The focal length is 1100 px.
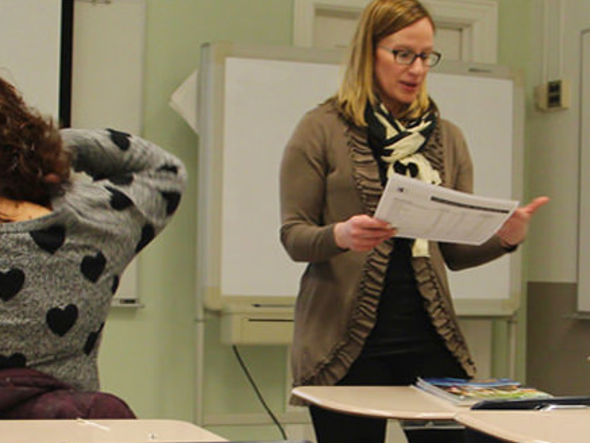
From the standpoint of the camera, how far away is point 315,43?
4.95 metres

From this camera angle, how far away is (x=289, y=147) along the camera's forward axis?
242 centimetres

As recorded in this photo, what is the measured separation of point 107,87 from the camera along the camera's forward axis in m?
4.53

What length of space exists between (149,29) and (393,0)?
93.1 inches

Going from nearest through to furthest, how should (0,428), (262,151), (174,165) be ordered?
1. (0,428)
2. (174,165)
3. (262,151)

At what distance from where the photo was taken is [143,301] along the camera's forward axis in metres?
4.60

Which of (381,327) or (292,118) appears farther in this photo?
(292,118)

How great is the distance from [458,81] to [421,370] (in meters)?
2.71

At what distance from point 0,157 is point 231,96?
8.93ft

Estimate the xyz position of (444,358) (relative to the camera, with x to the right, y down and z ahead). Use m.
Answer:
(0.32, 0.29, 2.37)

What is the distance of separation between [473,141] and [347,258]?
8.72 ft

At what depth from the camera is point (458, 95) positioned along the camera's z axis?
486cm

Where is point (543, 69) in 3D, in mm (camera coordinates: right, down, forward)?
(1182, -723, 5243)

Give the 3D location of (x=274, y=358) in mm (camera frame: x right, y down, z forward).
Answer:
(-87, 590, 4765)

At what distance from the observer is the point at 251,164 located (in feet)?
14.7

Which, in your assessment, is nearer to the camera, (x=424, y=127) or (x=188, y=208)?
(x=424, y=127)

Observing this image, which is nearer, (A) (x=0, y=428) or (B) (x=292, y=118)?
(A) (x=0, y=428)

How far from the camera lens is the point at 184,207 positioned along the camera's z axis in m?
4.65

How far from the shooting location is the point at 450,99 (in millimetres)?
4843

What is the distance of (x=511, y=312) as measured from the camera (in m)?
4.91

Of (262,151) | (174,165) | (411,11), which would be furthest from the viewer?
(262,151)

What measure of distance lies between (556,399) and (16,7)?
2938 millimetres

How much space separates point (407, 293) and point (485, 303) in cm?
261
